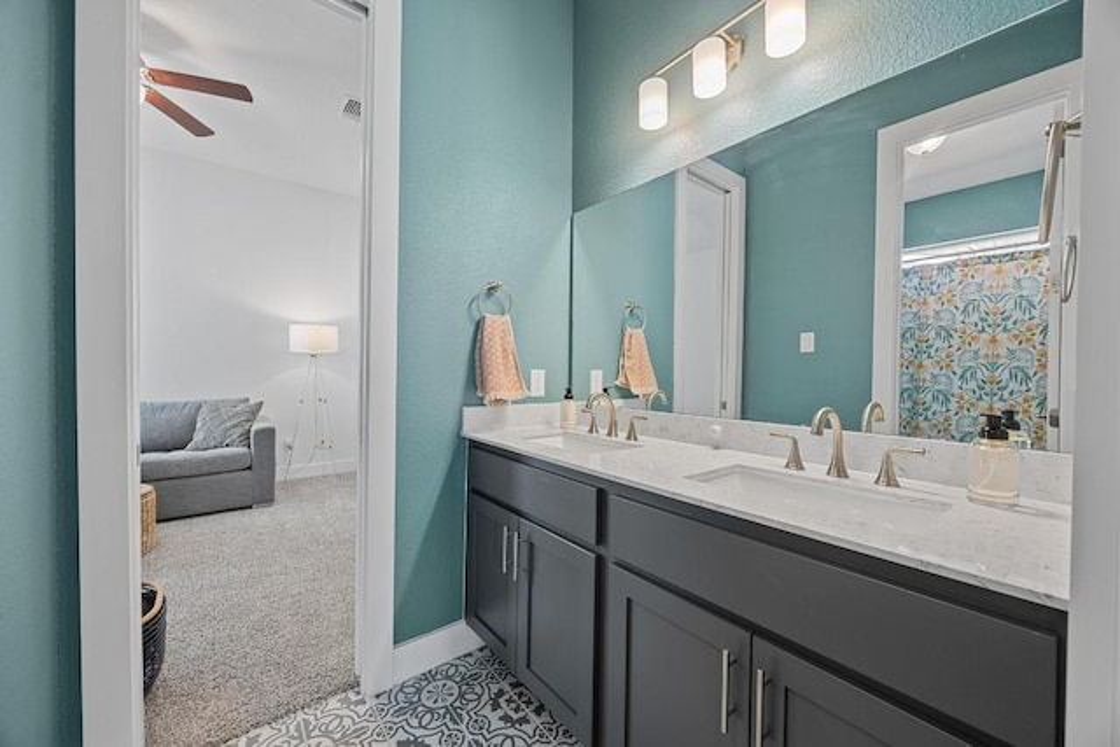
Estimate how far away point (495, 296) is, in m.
1.991
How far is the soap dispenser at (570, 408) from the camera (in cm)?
214.1
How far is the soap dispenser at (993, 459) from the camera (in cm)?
99.9
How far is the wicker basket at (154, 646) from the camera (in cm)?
159.6
